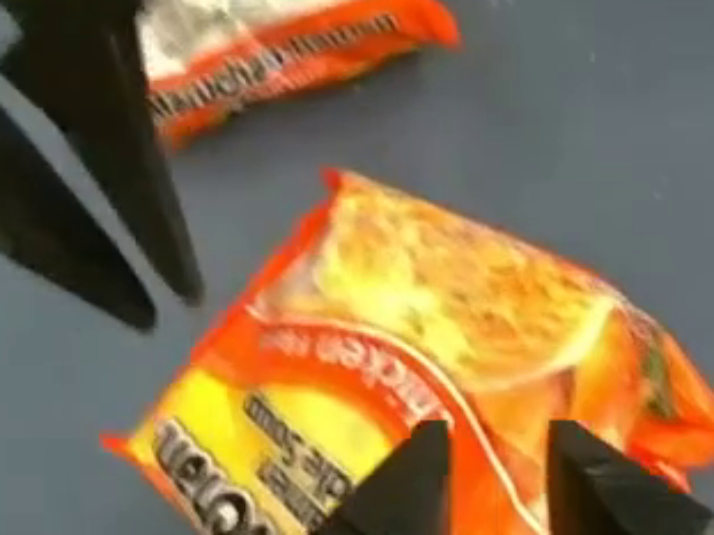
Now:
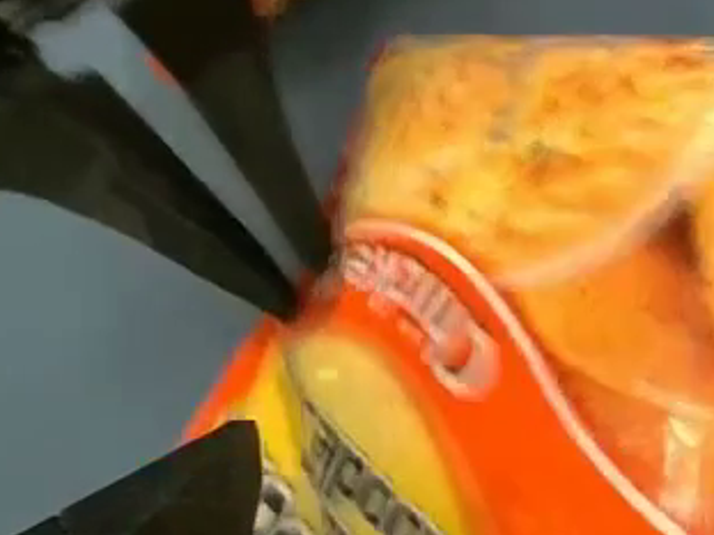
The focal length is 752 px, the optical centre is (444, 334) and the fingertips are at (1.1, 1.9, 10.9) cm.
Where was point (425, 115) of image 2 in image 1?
[399, 260]
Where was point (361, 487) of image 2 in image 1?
[316, 465]
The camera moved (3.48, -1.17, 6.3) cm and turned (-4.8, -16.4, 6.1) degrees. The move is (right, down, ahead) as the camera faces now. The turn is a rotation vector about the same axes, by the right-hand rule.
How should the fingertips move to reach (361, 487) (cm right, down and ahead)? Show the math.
Same point in image 1: (316, 465)
Lens distortion: small
Without the rotation = (316, 465) rotated by (4.8, 16.4, -6.1) degrees = (544, 401)
Disparity in x = 544 − 361 = 183 px
Pixels from centre = 544 − 444 = 100 px
Depth = (focal length × move right − pixels from centre × move ahead) ÷ disparity = (752 × 3.48 − 100 × 6.3) ÷ 183 = (2616.96 − 630) ÷ 183 = 1986.96 ÷ 183 = 10.9 cm
Right of the camera = (x − centre x) × depth ÷ focal length = (361 − 444) × 10.9 ÷ 752 = -1.2 cm
Down from the camera = (y − centre y) × depth ÷ focal length = (487 − 334) × 10.9 ÷ 752 = 2.2 cm
Offset = (right, down, depth) − fingertips = (-1.2, 2.2, 10.9) − (1.1, 1.9, 10.9) = (-2.3, 0.3, 0.0) cm
Between the fingers? maybe
